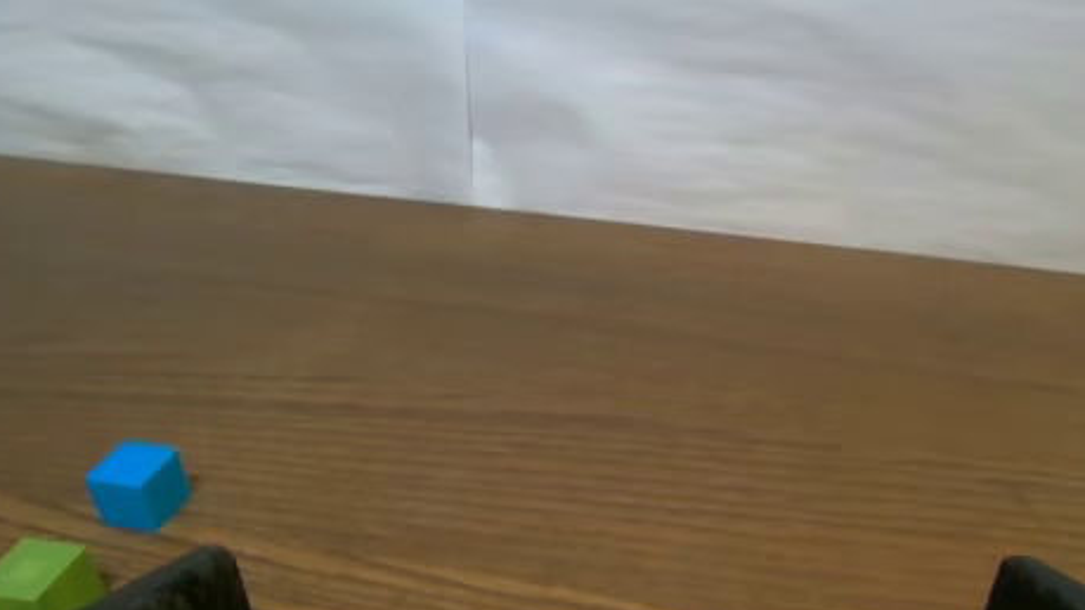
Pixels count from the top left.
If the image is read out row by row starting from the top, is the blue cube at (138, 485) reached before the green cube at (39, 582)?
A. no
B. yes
B

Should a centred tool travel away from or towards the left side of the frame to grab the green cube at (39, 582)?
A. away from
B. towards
B

